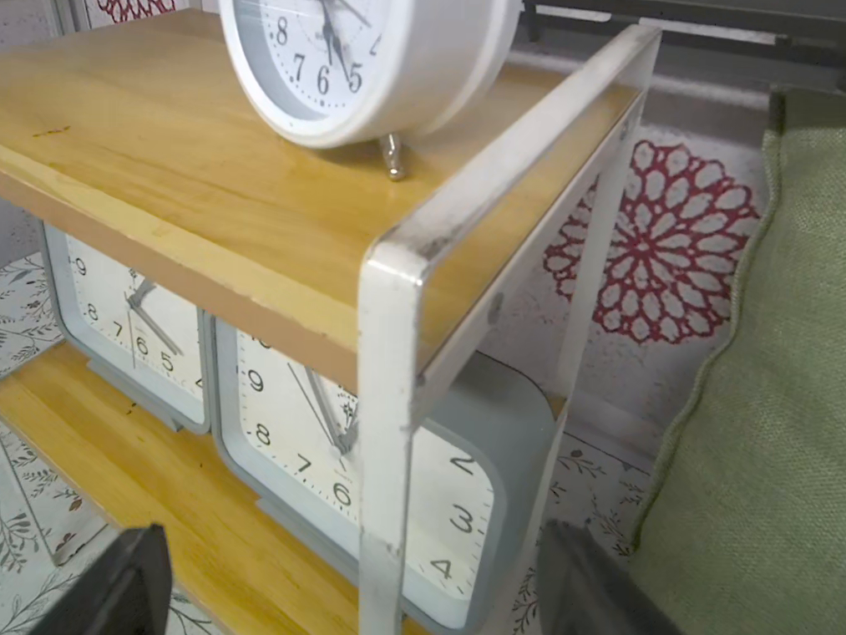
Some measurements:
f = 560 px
What lateral and vertical jog brings the TCP onto the line toward the round white clock seen at [319, 4]?
1 cm left, then 7 cm up
Depth to the round white clock seen at [319, 4], please.
16 cm
